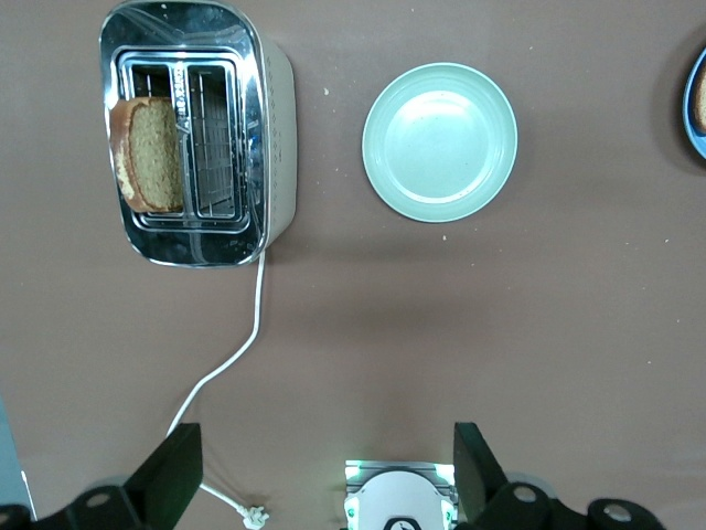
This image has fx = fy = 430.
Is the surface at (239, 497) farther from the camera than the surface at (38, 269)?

Yes

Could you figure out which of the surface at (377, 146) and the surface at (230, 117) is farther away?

The surface at (377, 146)

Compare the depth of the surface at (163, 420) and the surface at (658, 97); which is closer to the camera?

The surface at (658, 97)

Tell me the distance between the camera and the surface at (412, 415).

Approx. 69.8 cm

